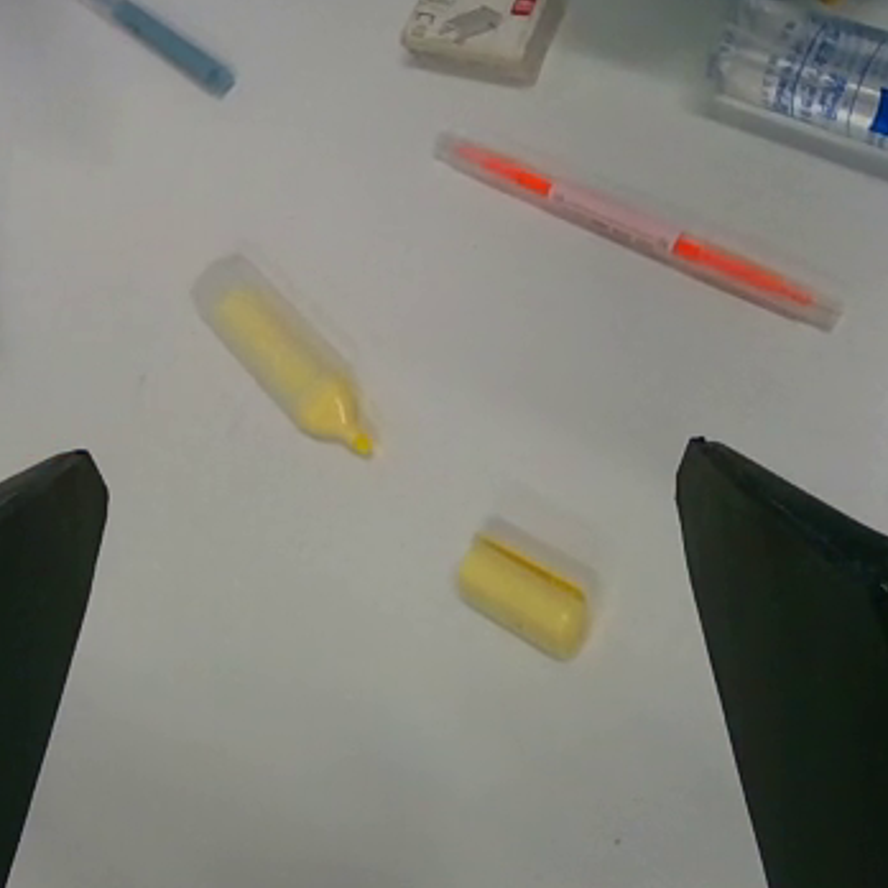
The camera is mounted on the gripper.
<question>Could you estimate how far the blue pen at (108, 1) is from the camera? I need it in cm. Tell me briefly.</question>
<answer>Looks like 47.5 cm.</answer>
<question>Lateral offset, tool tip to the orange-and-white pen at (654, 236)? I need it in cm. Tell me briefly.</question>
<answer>I'd say 8.1 cm right.</answer>
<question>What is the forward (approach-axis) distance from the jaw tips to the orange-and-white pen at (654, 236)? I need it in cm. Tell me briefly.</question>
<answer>Looks like 15.4 cm.</answer>
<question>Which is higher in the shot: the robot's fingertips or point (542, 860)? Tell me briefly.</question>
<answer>The robot's fingertips are higher in the shot.</answer>
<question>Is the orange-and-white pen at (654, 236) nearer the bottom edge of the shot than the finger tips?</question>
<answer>No.</answer>
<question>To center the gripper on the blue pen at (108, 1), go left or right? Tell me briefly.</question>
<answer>Left, as far as I can tell.</answer>
